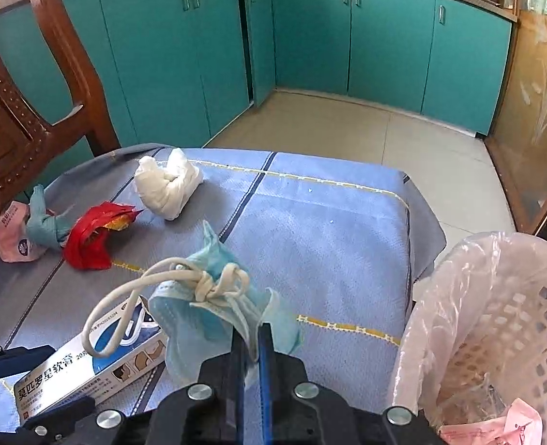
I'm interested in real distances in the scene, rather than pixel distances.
### What's the length of the vector from pixel (x=222, y=255) to pixel (x=281, y=381)?
60 mm

### Camera distance of pixel (x=281, y=381)?
80 mm

### please estimate depth for pixel (x=222, y=255)
123 mm

### Figure out the depth difference between pixel (x=315, y=26) and the closer pixel (x=37, y=222)
1101 mm

### Guess how far pixel (x=347, y=343) is from the lens.
179 mm

### Give me the range from the camera to pixel (x=188, y=128).
1018 mm

### What's the 3D distance pixel (x=347, y=343) to pixel (x=37, y=222)?
302 mm

### 500 mm: is pixel (x=299, y=258) farther than that from the camera? Return a boolean.
false

